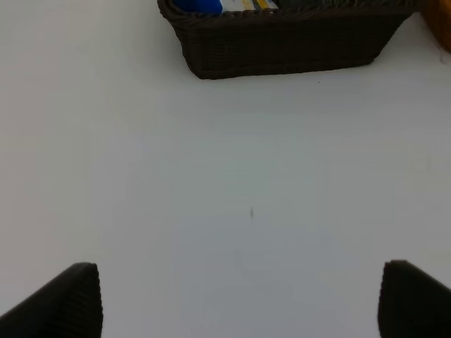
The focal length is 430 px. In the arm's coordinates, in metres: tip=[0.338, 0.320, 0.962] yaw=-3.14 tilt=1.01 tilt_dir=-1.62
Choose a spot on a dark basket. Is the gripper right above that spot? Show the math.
Dark basket: at (282, 46)
Going straight down, the gripper lands: below the picture
Error right in the picture ≈ 0.074 m
Error up in the picture ≈ 0.345 m
Picture right, in the arm's axes = (cos(yaw), sin(yaw)) = (cos(-3.14), sin(-3.14)) = (-1.000, -0.002)
Picture up, in the arm's axes = (-sin(yaw), cos(yaw)) = (0.002, -1.000)
Move = error right · picture right + error up · picture up = 0.074 · (-1.000, -0.002) + 0.345 · (0.002, -1.000) = (-0.073, -0.345) m
New position = tip + move = (0.338, 0.320) + (-0.073, -0.345) = (0.265, -0.025) m
Distance to move = √((-0.073)² + (-0.345)²) = 0.353 m
Lined up (within 0.02 m)? 0.353 ≥ 0.02, so no
